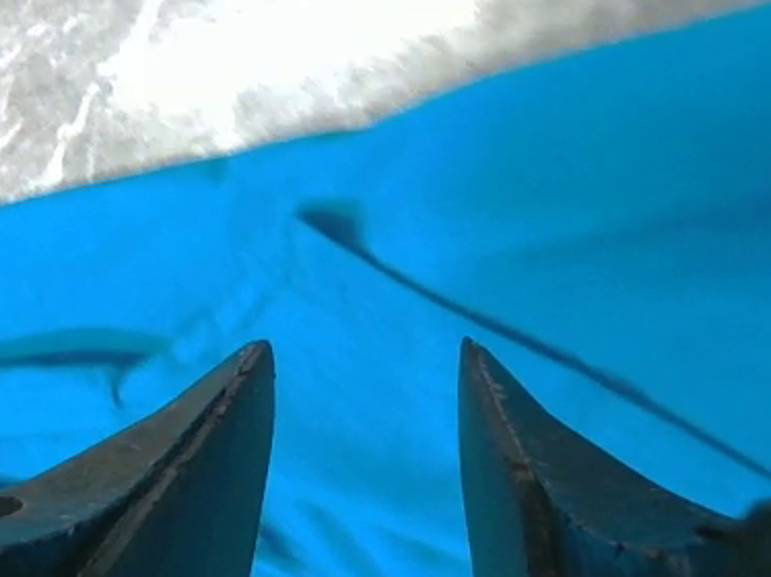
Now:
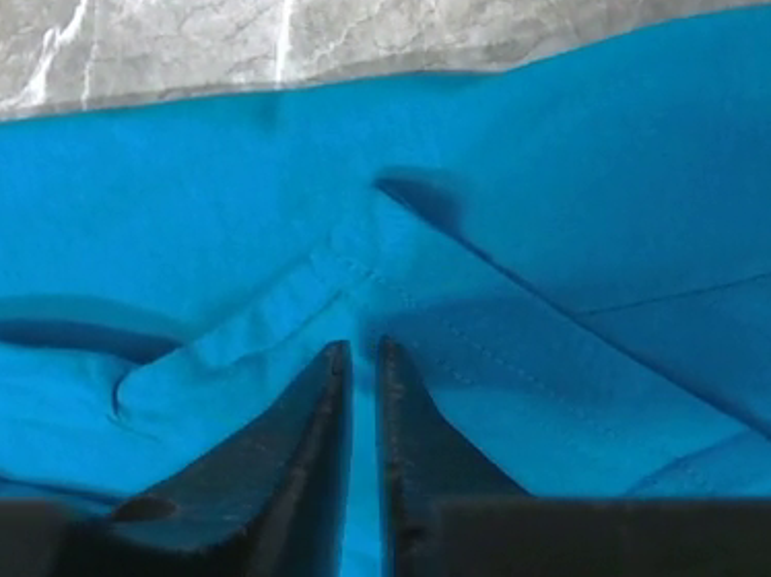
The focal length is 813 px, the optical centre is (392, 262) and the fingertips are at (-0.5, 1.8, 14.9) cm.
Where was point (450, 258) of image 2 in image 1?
[346, 265]
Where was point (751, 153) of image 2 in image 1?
[545, 163]
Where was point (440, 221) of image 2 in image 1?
[341, 238]
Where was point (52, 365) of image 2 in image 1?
[68, 377]
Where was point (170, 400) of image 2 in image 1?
[154, 391]
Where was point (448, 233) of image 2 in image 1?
[346, 247]
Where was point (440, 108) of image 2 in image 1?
[333, 154]
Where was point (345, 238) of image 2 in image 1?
[275, 260]
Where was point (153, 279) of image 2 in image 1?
[140, 305]
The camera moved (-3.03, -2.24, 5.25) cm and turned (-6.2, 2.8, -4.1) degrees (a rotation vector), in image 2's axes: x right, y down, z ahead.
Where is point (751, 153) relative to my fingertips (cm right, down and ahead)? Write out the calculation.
In image 1: (545, 163)
Lens distortion: small
Without the rotation = (545, 163) rotated by (6.2, -2.8, 4.1) degrees = (517, 83)
Parallax in x = 517 − 751 = -234 px
Pixels from centre = 517 − 392 = 125 px
Depth = (focal length × move right − pixels from centre × move ahead) ÷ parallax = (813 × (-3.03) − 125 × 5.25) ÷ (-234) = (-2463.39 − 656.25) ÷ (-234) = -3119.64 ÷ (-234) = 13.3 cm
Right of the camera = (x − centre x) × depth ÷ focal length = (751 − 392) × 13.3 ÷ 813 = 5.9 cm
Down from the camera = (y − centre y) × depth ÷ focal length = (153 − 262) × 13.3 ÷ 813 = -1.8 cm
Offset = (right, down, depth) − fingertips = (5.9, -1.8, 13.3) − (-0.5, 1.8, 14.9) = (6.4, -3.6, -1.6) cm
Would closing now pinch that exact spot? no
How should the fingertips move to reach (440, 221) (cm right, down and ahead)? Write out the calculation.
In image 1: (341, 238)
Lens distortion: small
Without the rotation = (341, 238) rotated by (6.2, -2.8, 4.1) degrees = (305, 144)
Parallax in x = 305 − 440 = -135 px
Pixels from centre = 305 − 392 = -87 px
Depth = (focal length × move right − pixels from centre × move ahead) ÷ parallax = (813 × (-3.03) − (-87) × 5.25) ÷ (-135) = (-2463.39 − (-456.75)) ÷ (-135) = -2006.64 ÷ (-135) = 14.9 cm
Right of the camera = (x − centre x) × depth ÷ focal length = (440 − 392) × 14.9 ÷ 813 = 0.9 cm
Down from the camera = (y − centre y) × depth ÷ focal length = (221 − 262) × 14.9 ÷ 813 = -0.8 cm
Offset = (right, down, depth) − fingertips = (0.9, -0.8, 14.9) − (-0.5, 1.8, 14.9) = (1.4, -2.6, 0.0) cm
Would closing now pinch that exact spot? no
